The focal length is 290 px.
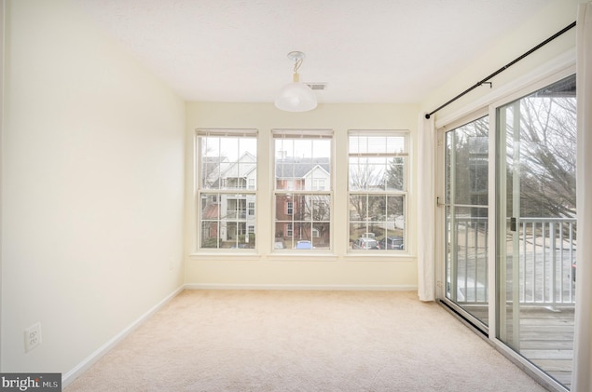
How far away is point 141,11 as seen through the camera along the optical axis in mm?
2035

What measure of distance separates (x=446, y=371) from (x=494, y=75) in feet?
7.73

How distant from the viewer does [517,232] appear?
223 cm

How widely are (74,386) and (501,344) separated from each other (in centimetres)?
316

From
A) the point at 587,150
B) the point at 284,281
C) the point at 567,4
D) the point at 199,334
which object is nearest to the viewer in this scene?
the point at 587,150

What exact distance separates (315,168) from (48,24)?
2.95 m

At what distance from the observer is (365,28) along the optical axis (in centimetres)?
221

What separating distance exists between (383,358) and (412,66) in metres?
2.64

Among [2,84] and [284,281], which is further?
[284,281]

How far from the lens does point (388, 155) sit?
4019 mm

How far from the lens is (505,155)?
2363mm

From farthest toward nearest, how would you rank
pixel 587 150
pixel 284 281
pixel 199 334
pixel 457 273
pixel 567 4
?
pixel 284 281
pixel 457 273
pixel 199 334
pixel 567 4
pixel 587 150

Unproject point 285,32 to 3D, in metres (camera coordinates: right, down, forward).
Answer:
(-0.08, -1.27, 2.25)

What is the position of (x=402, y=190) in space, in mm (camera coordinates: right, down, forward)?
(1477, -78, 4046)

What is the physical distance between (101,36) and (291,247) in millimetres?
3016

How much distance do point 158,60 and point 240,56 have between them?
2.64 ft

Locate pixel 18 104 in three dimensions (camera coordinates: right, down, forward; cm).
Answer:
(-153, -50, 160)

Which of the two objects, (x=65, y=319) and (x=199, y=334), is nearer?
(x=65, y=319)

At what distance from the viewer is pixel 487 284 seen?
2734 millimetres

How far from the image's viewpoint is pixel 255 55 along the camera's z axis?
8.60 ft

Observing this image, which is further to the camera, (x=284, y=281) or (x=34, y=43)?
(x=284, y=281)

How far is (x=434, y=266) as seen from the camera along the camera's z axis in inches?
138

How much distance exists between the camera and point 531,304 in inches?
84.7
